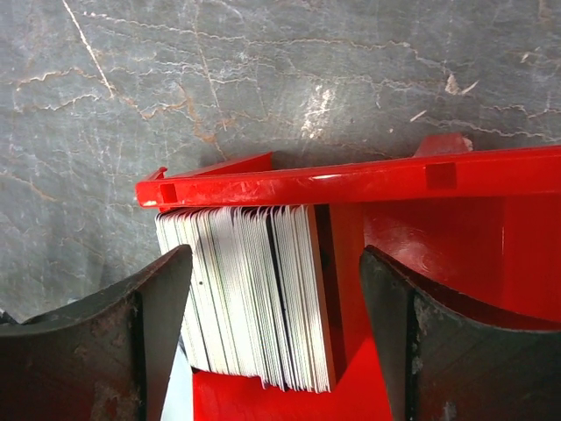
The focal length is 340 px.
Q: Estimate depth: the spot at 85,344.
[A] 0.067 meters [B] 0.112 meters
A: A
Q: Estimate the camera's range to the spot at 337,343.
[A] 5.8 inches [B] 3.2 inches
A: A
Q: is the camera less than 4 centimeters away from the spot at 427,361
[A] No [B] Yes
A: A
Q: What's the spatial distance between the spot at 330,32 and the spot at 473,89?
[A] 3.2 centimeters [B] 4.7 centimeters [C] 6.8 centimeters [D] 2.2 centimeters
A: C
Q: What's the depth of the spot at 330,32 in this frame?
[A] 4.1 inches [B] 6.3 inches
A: B
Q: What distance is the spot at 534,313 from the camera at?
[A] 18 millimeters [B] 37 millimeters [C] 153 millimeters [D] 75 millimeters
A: C
